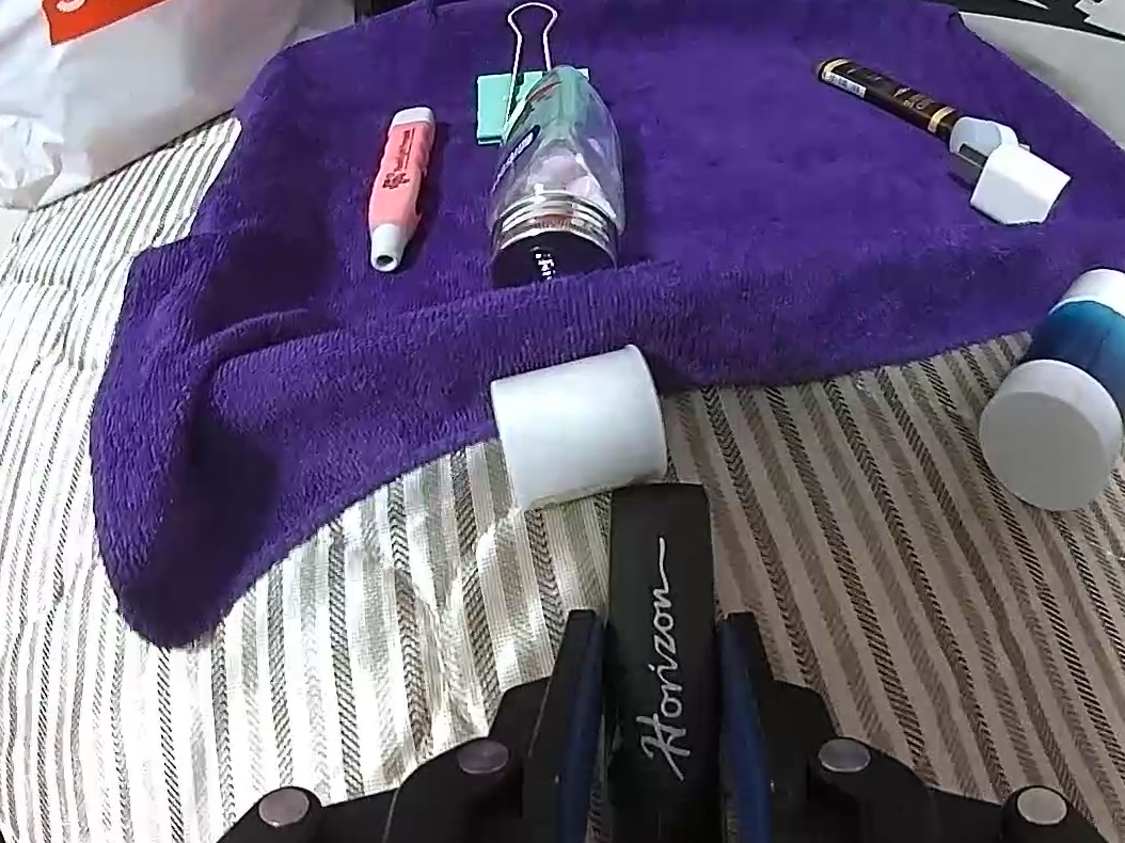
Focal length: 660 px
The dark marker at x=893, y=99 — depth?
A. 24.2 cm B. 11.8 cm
A.
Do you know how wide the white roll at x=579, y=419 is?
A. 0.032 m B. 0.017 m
A.
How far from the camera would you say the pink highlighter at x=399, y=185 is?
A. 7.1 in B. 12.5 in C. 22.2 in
A.
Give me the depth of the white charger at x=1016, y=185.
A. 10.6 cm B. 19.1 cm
B.
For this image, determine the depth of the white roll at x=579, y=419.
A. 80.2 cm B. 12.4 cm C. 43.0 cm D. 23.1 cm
B.
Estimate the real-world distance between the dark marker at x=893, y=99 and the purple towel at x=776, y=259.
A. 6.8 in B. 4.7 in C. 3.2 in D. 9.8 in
A.
